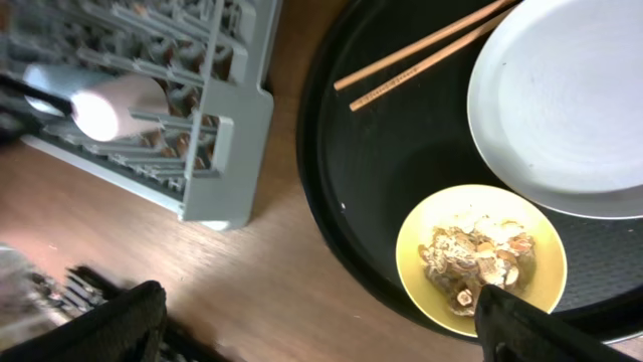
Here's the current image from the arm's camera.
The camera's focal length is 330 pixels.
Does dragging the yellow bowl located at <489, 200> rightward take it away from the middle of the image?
yes
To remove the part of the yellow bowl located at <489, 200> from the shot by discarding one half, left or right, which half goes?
right
